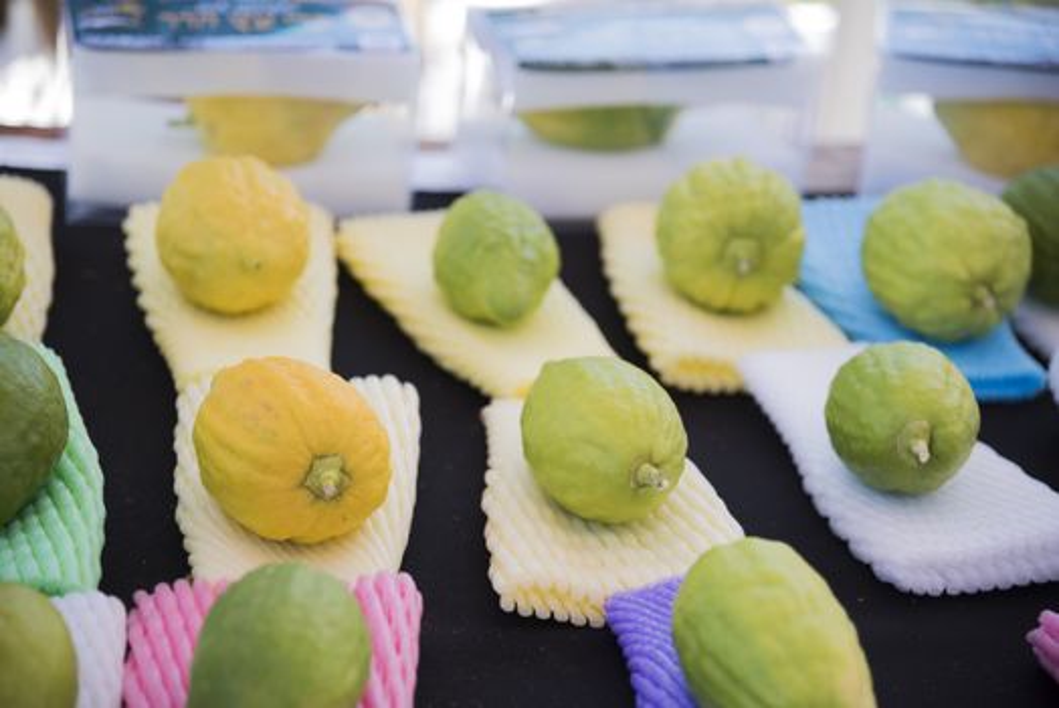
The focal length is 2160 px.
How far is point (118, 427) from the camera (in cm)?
91.5
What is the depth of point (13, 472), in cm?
79.7
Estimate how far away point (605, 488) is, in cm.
84.9
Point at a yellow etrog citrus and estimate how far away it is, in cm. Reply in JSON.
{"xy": [292, 450], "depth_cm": 81.7}
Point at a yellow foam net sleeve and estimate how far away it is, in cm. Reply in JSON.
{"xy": [445, 330], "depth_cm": 99.6}
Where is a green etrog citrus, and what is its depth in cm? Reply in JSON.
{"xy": [603, 437], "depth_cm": 84.9}
